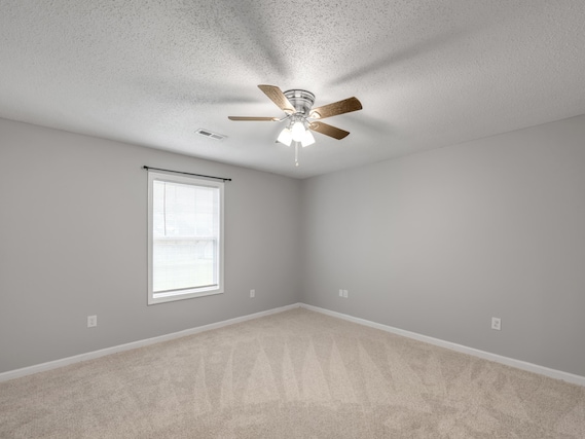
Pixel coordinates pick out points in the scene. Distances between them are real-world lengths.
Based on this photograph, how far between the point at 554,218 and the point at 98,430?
408 cm

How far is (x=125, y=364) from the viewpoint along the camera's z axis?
312 centimetres

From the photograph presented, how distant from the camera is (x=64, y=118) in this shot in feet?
9.46

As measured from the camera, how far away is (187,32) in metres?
1.63

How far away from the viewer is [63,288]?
317cm

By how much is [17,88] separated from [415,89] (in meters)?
2.95

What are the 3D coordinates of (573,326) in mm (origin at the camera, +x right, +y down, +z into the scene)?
(2522, 959, 2589)

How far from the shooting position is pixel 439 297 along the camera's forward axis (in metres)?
3.55

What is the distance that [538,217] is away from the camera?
280 cm

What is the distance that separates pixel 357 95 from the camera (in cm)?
227

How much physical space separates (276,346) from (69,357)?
2.10 m

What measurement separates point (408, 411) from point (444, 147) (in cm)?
283

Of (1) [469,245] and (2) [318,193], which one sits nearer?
(1) [469,245]

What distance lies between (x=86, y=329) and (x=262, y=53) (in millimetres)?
3300

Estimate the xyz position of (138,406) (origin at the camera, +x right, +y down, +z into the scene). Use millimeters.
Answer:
(-1173, 1430, 2354)

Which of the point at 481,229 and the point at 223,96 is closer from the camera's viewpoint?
the point at 223,96

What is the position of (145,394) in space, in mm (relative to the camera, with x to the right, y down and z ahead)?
(-1201, 1434, 2525)

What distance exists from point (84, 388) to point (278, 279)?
295 cm

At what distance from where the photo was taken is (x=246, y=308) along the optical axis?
470 cm

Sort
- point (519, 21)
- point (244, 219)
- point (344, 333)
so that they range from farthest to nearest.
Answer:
point (244, 219), point (344, 333), point (519, 21)

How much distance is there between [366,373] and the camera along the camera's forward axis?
280 centimetres

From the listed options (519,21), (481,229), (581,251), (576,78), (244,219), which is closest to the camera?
(519,21)

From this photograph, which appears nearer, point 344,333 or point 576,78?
point 576,78
